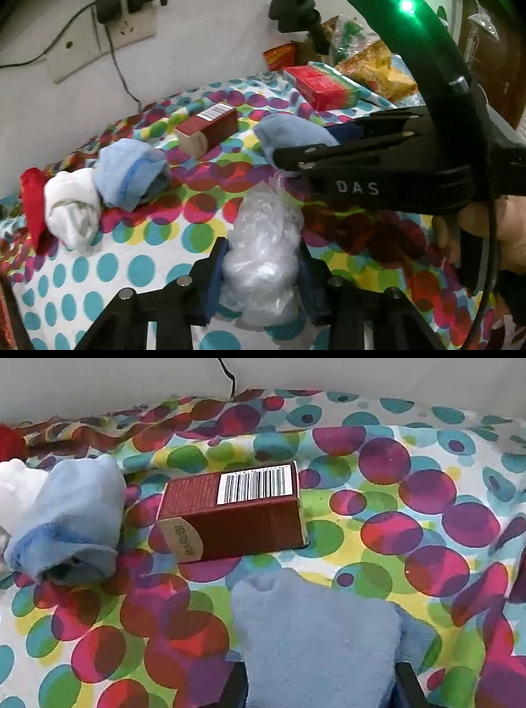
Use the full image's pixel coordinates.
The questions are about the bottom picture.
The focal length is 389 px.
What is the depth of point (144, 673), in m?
0.14
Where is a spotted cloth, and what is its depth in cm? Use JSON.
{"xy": [447, 500], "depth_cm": 18.6}
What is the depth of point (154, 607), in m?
0.16
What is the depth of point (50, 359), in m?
0.26
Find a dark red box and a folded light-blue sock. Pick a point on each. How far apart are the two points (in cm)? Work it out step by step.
Dark red box: at (236, 513), depth: about 15.5 cm
Folded light-blue sock: at (322, 652), depth: about 9.6 cm
Gap across the image: about 5.6 cm
Depth gap = 15.5 - 9.6 = 5.9 cm
Distance = sqrt(gap across the image^2 + depth gap^2) = sqrt(5.6^2 + 5.9^2) = 8.1 cm
